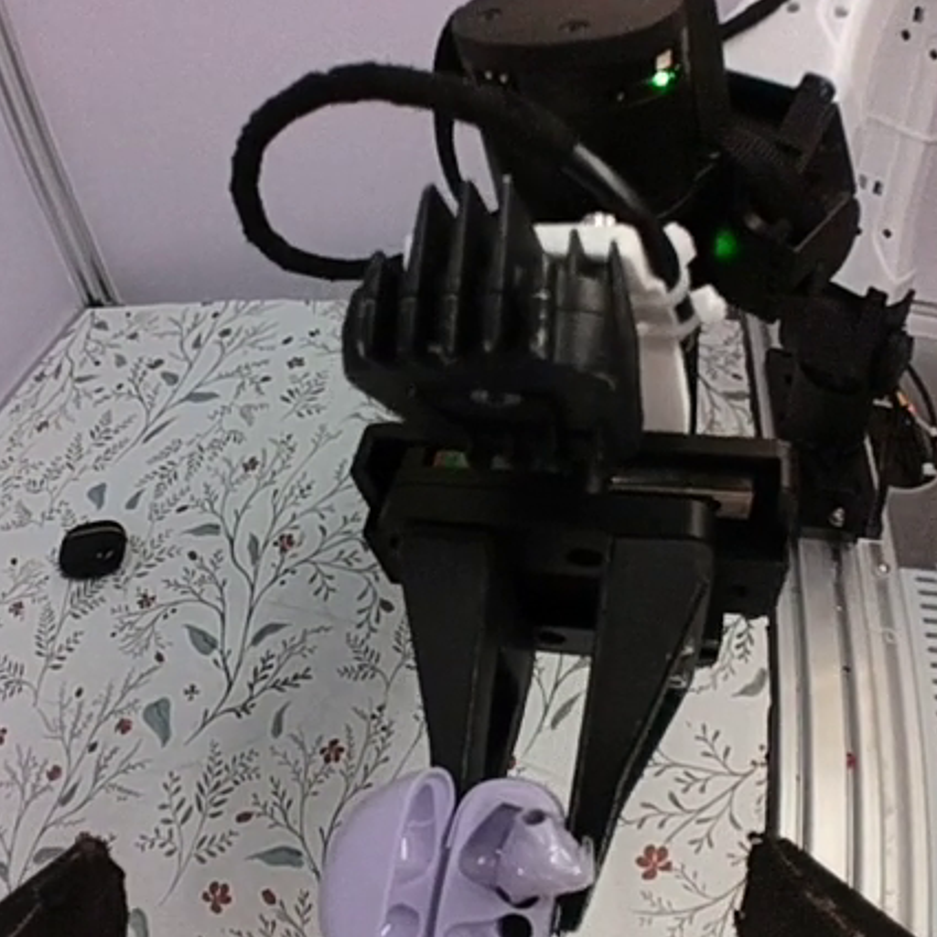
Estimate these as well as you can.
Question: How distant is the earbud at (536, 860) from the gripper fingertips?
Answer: approx. 34 millimeters

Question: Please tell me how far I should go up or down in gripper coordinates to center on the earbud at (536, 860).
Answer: 20 millimeters down

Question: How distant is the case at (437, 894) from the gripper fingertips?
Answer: approx. 35 millimeters

